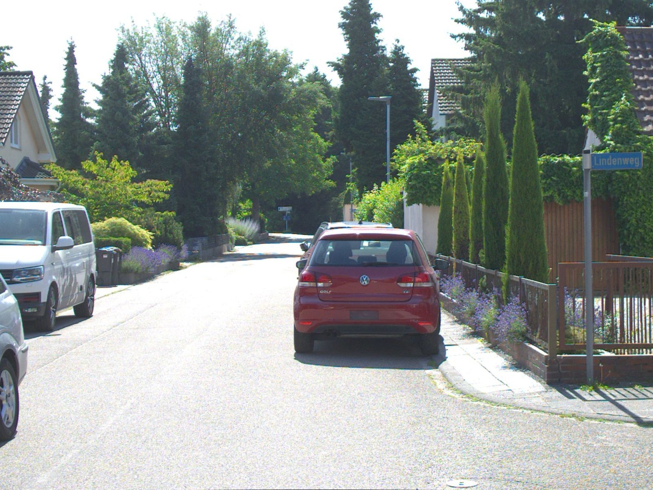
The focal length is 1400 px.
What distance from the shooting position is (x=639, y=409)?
38.5 feet

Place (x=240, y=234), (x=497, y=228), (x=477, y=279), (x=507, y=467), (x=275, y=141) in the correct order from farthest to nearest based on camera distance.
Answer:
(x=240, y=234) → (x=275, y=141) → (x=477, y=279) → (x=497, y=228) → (x=507, y=467)

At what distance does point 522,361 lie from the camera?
15295 millimetres

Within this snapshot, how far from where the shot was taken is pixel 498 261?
18024mm

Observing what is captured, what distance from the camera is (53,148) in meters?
50.8

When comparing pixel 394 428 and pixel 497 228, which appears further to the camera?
pixel 497 228

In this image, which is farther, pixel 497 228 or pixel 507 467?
pixel 497 228

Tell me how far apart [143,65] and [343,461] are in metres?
53.2

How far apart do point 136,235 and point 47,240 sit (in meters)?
16.6

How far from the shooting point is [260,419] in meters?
11.1

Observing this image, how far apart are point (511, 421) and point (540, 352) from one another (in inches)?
123

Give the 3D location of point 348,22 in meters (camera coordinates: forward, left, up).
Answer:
(68.08, -1.07, 10.77)

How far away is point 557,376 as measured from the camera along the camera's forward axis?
13.0 m

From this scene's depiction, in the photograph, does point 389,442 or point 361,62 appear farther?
point 361,62

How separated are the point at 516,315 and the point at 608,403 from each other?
12.2 feet

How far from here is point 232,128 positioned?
64844mm

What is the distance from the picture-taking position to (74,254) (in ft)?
70.4

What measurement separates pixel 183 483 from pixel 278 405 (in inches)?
143

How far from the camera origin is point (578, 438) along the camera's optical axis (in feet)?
33.7

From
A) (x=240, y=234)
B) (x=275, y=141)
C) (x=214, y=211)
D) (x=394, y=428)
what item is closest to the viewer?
(x=394, y=428)

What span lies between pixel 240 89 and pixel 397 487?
5695 centimetres

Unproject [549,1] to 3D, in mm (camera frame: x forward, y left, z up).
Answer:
(54714, -8716, 9445)

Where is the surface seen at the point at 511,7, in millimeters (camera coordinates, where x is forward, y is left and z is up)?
(63637, -8440, 10708)
